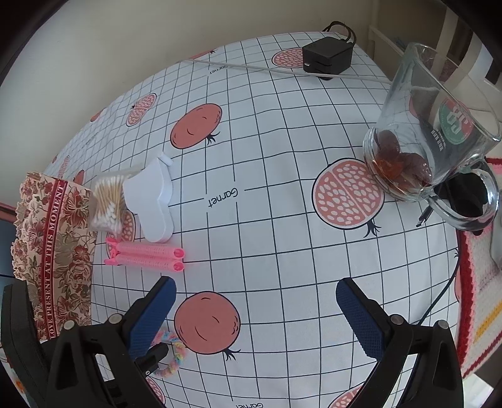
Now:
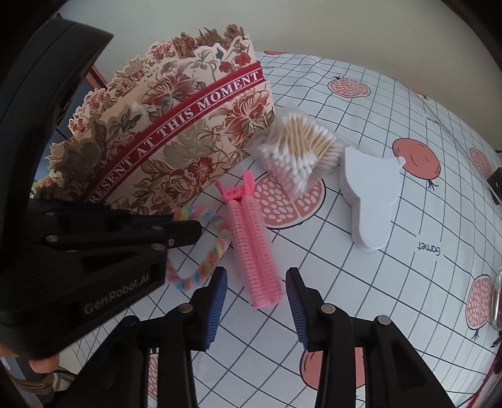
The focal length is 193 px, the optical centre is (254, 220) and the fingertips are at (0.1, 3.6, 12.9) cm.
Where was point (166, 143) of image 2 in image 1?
[53, 258]
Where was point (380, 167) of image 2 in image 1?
[144, 177]
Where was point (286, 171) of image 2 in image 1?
[105, 227]
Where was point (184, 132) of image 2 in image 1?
[56, 246]
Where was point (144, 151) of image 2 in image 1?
[49, 269]
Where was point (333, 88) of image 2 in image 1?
[129, 122]
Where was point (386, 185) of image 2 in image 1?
[151, 187]
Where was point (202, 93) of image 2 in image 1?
[47, 222]
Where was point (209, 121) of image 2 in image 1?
[60, 231]
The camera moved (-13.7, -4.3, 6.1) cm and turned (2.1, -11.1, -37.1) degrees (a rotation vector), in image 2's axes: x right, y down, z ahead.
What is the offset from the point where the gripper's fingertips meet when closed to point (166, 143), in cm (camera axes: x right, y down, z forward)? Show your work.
In image 1: (53, 258)
Lens distortion: too large to triangulate
Depth by eye ≈ 12.0 cm
Right of the camera ≈ -6.3 cm
Down from the camera ≈ -5.6 cm
From the fingertips = (right, down, depth) - fingertips = (-6.3, -5.6, 12.0) - (0.1, 3.6, 12.9) = (-6.4, -9.2, -0.9) cm
Would closing now pinch that exact spot? no
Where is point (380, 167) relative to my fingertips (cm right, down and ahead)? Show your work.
In image 1: (144, 177)
Lens distortion: too large to triangulate
Depth by eye ≈ 13.1 cm
Right of the camera ≈ 10.4 cm
Down from the camera ≈ -4.5 cm
From the fingertips = (right, down, depth) - fingertips = (10.4, -4.5, 13.1) - (0.1, 3.6, 12.9) = (10.3, -8.1, 0.2) cm
Would closing now pinch that exact spot? no
